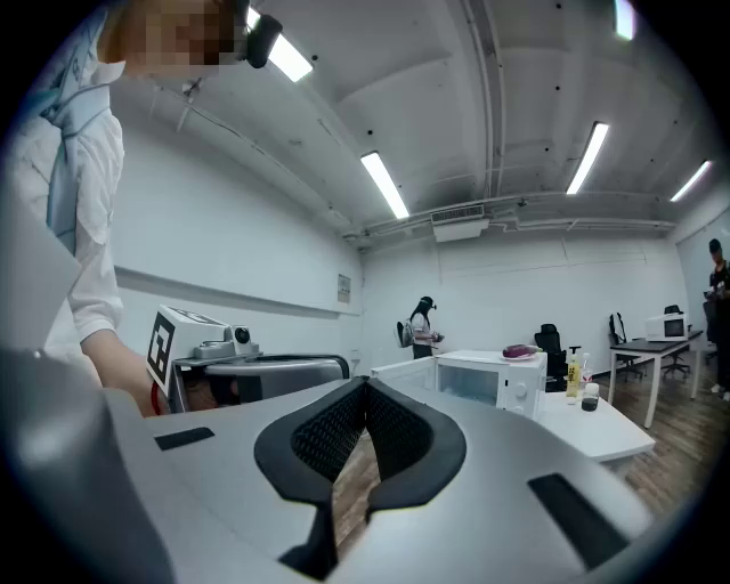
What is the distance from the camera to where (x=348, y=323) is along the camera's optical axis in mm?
3529

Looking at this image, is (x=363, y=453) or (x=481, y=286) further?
(x=481, y=286)

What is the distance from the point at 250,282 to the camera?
6.024 feet

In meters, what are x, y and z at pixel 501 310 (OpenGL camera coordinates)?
(2.463, -0.336, -2.662)

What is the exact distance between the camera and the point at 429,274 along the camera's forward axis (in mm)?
3401

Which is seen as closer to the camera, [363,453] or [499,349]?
[363,453]

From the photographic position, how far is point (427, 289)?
3370mm

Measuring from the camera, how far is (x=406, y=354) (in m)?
3.305

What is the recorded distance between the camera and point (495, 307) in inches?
107.31

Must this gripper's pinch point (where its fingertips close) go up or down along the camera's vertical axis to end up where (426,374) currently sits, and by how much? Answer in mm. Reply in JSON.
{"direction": "down", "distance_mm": 309}

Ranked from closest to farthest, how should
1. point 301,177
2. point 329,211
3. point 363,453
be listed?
point 363,453
point 301,177
point 329,211

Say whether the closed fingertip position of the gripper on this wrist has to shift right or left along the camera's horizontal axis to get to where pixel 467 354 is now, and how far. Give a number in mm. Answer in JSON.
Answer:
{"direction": "right", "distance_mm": 496}

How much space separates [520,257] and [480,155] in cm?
199.8

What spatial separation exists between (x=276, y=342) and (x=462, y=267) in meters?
3.458

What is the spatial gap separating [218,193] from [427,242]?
3.645 meters

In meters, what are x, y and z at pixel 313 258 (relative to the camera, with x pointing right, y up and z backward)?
(-0.878, 0.567, -2.776)

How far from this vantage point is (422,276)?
345.7 cm

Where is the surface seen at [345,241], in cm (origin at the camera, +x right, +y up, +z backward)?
(-44.7, 109.8, -360.2)

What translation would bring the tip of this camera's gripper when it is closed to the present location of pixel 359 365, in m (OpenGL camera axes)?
(-0.126, -1.577, -3.557)

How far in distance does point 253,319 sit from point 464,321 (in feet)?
11.158

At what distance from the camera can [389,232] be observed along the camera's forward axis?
3.353 metres

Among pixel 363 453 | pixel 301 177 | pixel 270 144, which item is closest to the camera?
pixel 363 453

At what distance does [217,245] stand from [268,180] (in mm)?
1234

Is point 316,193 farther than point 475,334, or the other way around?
point 475,334

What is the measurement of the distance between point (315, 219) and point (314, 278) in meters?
1.057

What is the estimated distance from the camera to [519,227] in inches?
91.24

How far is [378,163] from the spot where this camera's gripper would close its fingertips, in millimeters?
2056
